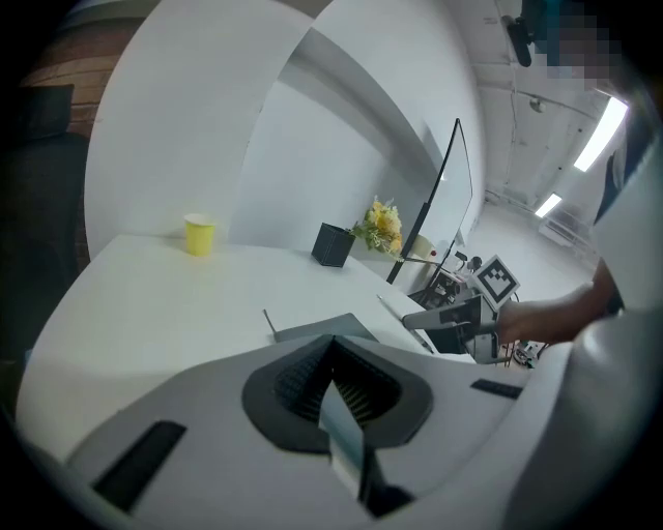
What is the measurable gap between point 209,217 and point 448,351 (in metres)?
0.57

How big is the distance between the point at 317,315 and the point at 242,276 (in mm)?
164

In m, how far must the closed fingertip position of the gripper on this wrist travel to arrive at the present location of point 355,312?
0.23

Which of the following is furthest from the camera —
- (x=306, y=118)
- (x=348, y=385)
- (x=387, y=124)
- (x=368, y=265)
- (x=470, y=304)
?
(x=368, y=265)

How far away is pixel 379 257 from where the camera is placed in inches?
48.15

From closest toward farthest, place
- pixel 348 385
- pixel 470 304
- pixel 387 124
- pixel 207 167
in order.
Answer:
pixel 348 385 < pixel 470 304 < pixel 207 167 < pixel 387 124

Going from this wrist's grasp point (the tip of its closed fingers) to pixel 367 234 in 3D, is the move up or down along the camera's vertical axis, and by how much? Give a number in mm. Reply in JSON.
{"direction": "up", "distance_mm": 134}

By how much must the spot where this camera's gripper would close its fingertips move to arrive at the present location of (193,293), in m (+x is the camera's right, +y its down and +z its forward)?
(-0.218, -0.004, 0.080)

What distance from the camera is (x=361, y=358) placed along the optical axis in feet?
0.25

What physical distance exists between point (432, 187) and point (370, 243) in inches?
50.09

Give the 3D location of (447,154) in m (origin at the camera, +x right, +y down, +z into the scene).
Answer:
(0.611, -0.563, 0.618)

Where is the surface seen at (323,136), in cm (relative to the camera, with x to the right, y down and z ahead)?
(-3.0, -49.9, 52.6)

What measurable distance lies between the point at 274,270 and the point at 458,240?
13.239 ft

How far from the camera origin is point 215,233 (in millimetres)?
340

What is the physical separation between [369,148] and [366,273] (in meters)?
0.62

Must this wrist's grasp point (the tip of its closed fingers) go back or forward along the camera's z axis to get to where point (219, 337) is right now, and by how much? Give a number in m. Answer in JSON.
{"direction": "forward", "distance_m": 0.045}

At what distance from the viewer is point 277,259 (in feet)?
1.34

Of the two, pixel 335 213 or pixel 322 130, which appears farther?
pixel 335 213

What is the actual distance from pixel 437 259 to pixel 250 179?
1626mm

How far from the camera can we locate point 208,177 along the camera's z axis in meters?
0.27

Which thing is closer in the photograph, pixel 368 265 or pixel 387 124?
pixel 387 124

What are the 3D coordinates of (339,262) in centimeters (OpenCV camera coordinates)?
(2.7, 0.4, 52.0)

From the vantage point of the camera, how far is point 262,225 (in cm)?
57.5

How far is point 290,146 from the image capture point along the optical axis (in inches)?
19.06

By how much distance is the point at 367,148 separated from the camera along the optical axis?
0.67 meters

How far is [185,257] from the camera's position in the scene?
25.0 centimetres

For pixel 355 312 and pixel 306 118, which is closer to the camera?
pixel 355 312
